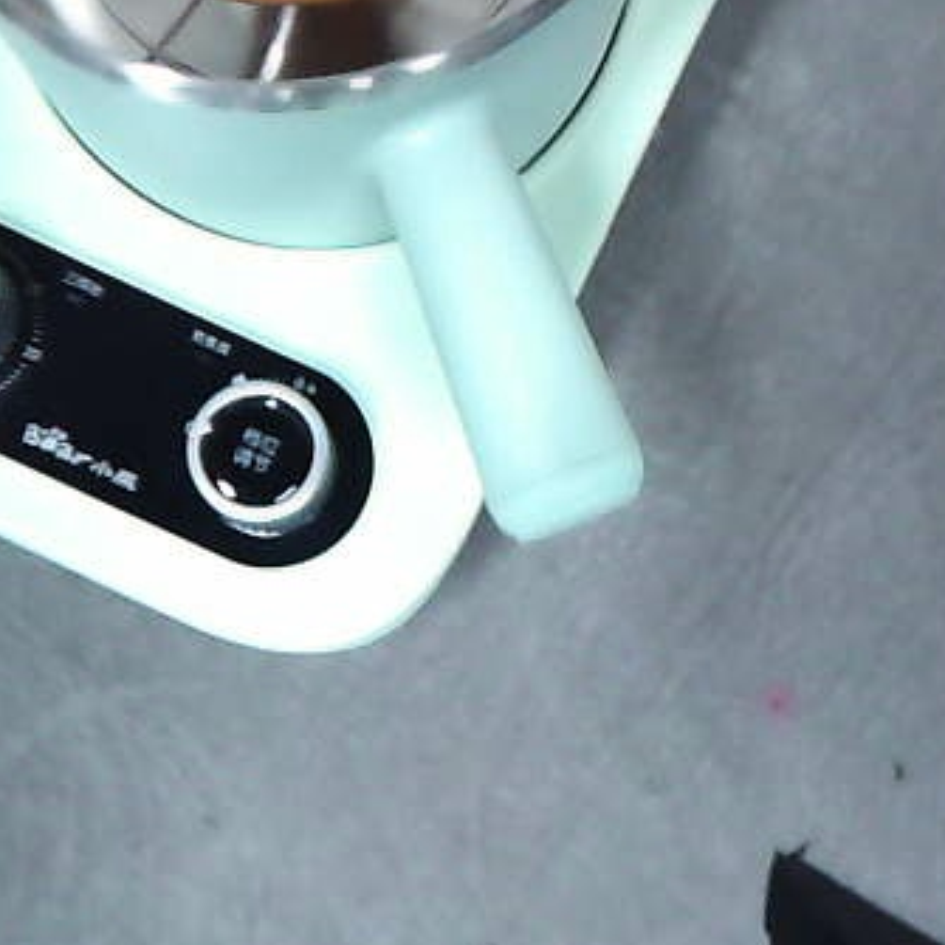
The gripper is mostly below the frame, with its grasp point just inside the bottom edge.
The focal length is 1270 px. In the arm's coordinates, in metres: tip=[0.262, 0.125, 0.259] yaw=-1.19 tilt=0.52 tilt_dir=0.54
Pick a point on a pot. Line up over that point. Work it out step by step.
Pot: pixel (385, 117)
Going straight down, the gripper lands at: (442, 825)
Gap right in the image ≈ -0.009 m
Gap up in the image ≈ 0.134 m
Image right, in the arm's axes = (cos(yaw), sin(yaw)) = (cos(-1.19), sin(-1.19)) = (0.372, -0.928)
Image up, in the arm's axes = (-sin(yaw), cos(yaw)) = (0.928, 0.372)
Move = gap right · image right + gap up · image up = -0.009 · (0.372, -0.928) + 0.134 · (0.928, 0.372) = (0.121, 0.058) m
New position = tip + move = (0.262, 0.125) + (0.121, 0.058) = (0.383, 0.183) m
Distance to move = √(0.121² + 0.058²) = 0.134 m
Already lined up (within 0.02 m)? 0.134 ≥ 0.02, so no
